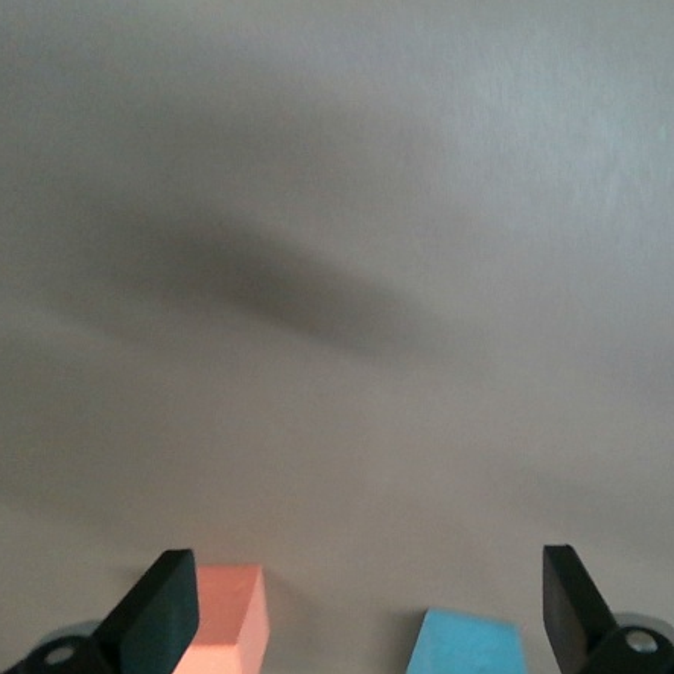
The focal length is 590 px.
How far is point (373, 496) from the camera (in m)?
0.346
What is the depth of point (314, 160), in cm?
28.0
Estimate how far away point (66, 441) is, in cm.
33.2
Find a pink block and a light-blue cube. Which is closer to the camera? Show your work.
Pink block: at (218, 671), depth ~ 31.3 cm
Light-blue cube: at (469, 658), depth ~ 35.1 cm
Depths: 31.3 < 35.1
Answer: pink block
